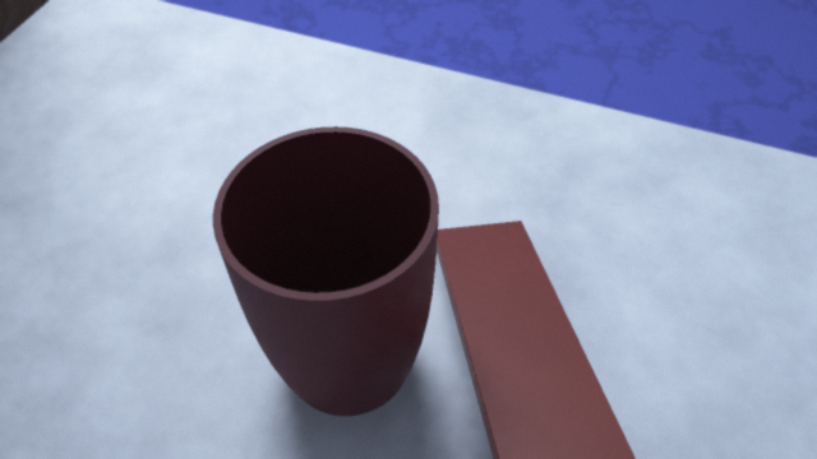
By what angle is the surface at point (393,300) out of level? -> 90 deg
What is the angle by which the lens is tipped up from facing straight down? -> 38 deg
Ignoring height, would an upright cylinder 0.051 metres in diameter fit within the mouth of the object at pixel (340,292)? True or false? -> true
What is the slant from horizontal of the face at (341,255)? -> 83 deg
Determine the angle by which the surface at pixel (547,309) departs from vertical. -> 71 deg
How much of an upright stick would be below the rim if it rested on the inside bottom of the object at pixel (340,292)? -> 0.128 metres
